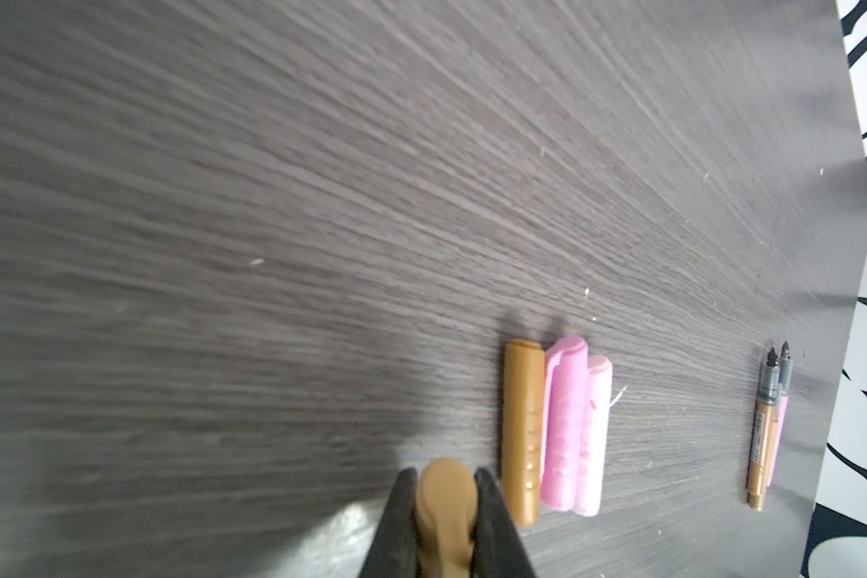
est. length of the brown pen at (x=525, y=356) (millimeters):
58
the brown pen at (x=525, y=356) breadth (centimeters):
1.3
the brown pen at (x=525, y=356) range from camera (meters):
0.114
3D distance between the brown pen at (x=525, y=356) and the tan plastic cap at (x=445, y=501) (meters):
0.051
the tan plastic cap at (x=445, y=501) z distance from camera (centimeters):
7.4
